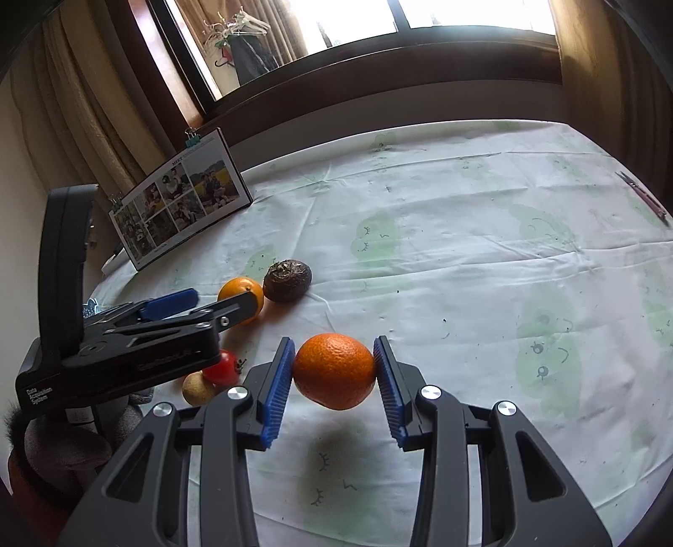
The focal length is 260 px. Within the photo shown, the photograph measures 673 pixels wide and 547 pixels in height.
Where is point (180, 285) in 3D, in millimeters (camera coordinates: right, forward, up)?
(-204, 299, -10)

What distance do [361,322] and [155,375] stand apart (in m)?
0.13

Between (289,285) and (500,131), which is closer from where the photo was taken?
(289,285)

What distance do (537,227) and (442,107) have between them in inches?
21.45

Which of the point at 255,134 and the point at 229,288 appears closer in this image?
the point at 229,288

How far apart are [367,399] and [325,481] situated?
5.3cm

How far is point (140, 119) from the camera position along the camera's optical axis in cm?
57.8

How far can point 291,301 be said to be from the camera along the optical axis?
8.13 inches

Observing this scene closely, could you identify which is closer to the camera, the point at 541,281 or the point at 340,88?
the point at 541,281

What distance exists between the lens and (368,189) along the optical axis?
0.29 metres

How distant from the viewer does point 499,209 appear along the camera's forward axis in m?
0.19

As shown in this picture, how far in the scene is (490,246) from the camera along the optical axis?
0.17 metres

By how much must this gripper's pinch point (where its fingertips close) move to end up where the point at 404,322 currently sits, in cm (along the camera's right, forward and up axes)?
(4.2, 2.7, 0.8)

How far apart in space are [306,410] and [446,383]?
0.266 ft

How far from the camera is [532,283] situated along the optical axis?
0.449ft

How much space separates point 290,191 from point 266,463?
1.108ft

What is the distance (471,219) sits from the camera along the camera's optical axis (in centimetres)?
19.8

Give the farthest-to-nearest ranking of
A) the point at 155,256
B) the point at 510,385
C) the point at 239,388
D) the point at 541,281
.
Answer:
1. the point at 155,256
2. the point at 541,281
3. the point at 510,385
4. the point at 239,388

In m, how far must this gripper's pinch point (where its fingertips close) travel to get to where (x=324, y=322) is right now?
0.05

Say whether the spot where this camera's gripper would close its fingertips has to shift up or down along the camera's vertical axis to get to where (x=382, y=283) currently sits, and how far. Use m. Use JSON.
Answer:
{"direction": "up", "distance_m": 0.032}

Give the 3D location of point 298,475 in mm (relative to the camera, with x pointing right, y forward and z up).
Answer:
(-20, 111, -109)

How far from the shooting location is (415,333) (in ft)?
0.49

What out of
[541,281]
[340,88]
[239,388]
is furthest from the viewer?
[340,88]

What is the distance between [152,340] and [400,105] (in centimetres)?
70.2

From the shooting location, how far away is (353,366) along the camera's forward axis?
0.337 ft

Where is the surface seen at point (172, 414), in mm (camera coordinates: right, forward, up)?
(-51, 61, -43)

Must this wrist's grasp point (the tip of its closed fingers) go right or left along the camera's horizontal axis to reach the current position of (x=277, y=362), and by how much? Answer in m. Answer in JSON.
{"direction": "left", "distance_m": 0.024}
